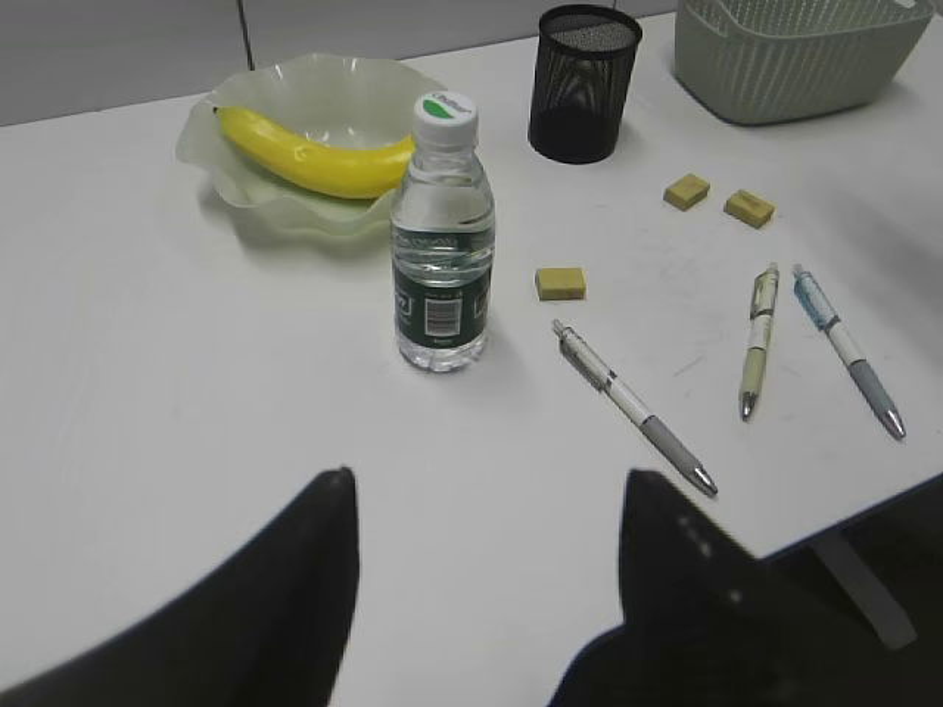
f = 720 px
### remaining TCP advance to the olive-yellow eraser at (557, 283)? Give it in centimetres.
37.7cm.

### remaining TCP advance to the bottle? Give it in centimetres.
26.4cm.

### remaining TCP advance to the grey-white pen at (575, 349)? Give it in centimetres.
32.9cm.

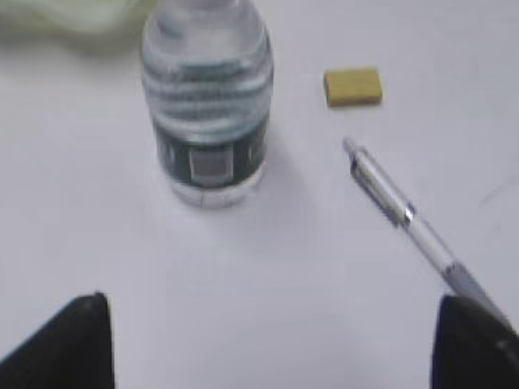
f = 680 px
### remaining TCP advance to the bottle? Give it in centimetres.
16.4cm.

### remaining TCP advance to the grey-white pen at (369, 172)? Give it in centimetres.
25.8cm.

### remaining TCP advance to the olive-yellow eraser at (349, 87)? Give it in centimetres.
29.6cm.

